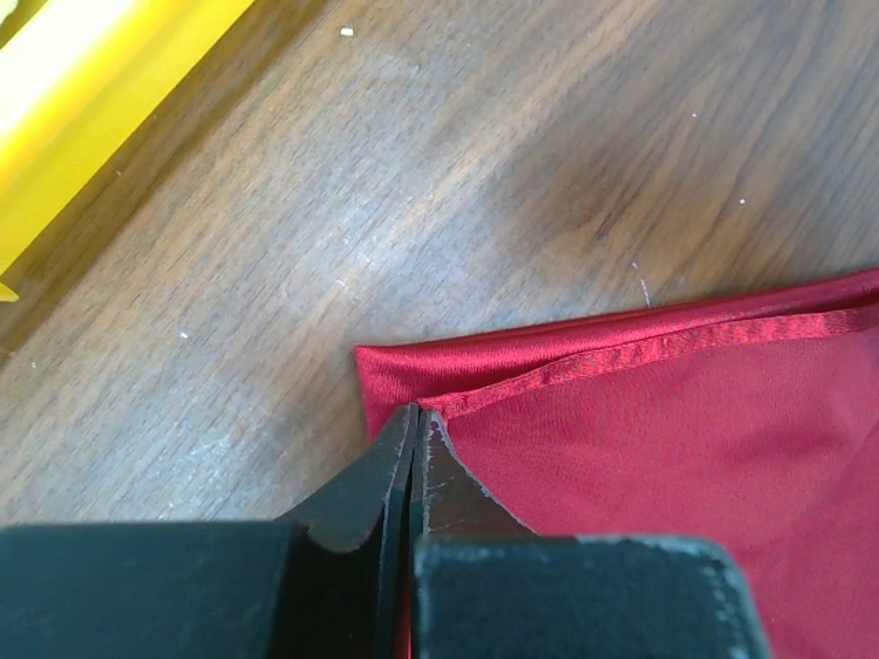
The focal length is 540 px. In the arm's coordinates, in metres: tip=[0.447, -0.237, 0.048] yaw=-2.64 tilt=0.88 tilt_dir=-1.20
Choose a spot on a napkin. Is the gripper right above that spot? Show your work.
Napkin: at (659, 440)
Going straight down, the gripper lands at: (408, 410)
Offset right in the image ≈ 0.088 m
Offset up in the image ≈ -0.012 m
Image right, in the arm's axes = (cos(yaw), sin(yaw)) = (cos(-2.64), sin(-2.64)) = (-0.877, -0.481)
Image up, in the arm's axes = (-sin(yaw), cos(yaw)) = (0.481, -0.877)
Move = offset right × image right + offset up × image up = 0.088 × (-0.877, -0.481) + (-0.012) × (0.481, -0.877) = (-0.083, -0.032) m
New position = tip + move = (0.447, -0.237) + (-0.083, -0.032) = (0.364, -0.269) m
Length of the move = √((-0.083)² + (-0.032)²) = 0.089 m
Lined up (within 0.02 m)? 0.089 ≥ 0.02, so no
